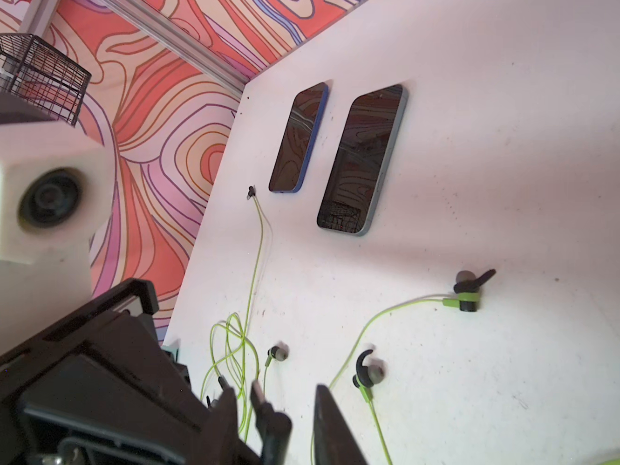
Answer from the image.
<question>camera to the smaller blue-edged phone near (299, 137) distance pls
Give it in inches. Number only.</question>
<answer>17.4</answer>
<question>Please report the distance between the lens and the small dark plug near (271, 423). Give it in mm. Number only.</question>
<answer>93</answer>
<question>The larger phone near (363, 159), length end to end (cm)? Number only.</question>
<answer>15.1</answer>
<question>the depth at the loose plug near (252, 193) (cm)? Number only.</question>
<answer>51.3</answer>
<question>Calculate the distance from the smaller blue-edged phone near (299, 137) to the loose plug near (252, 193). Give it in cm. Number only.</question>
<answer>12.2</answer>
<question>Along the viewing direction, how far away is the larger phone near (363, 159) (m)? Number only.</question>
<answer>0.328</answer>
